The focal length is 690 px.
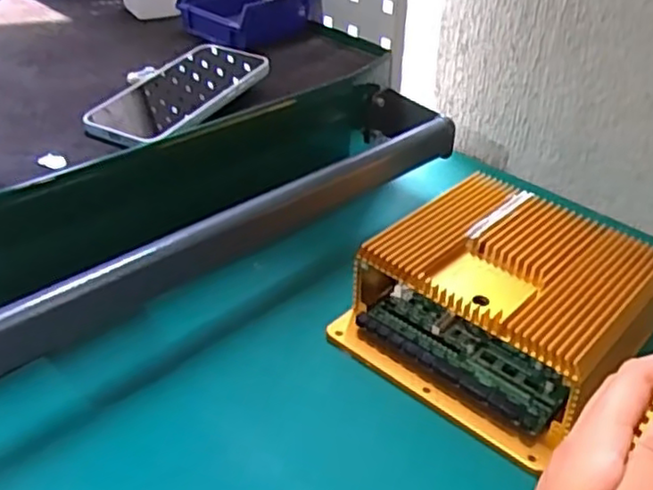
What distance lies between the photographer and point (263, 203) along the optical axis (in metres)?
0.52

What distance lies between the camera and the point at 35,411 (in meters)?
0.47

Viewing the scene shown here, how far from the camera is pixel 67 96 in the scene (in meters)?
0.58

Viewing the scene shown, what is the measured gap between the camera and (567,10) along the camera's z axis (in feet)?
1.96

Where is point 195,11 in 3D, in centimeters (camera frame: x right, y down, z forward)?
(-13.0, -23.7, 69.5)

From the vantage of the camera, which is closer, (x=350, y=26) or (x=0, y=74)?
(x=0, y=74)

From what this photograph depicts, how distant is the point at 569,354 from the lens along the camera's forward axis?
0.41 m

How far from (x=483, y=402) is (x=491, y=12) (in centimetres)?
39.8

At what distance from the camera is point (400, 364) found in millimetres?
488

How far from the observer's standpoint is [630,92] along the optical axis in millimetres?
592

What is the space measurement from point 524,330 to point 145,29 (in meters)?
0.50

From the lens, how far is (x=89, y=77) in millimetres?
607

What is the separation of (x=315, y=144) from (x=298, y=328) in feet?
0.87

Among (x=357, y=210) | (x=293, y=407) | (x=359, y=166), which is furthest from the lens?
(x=357, y=210)

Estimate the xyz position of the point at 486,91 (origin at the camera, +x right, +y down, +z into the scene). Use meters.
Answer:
(0.170, -0.162, 0.704)

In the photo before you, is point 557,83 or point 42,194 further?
point 557,83

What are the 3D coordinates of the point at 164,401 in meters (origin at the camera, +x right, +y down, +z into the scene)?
(-0.106, 0.103, 0.480)

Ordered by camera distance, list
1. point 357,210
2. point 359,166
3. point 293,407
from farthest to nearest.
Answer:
point 357,210
point 359,166
point 293,407

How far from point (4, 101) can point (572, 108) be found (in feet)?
1.63

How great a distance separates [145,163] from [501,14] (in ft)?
1.19

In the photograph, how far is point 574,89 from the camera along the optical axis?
63.0cm

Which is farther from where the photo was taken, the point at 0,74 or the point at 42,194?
the point at 0,74

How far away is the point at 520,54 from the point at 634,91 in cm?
11.9
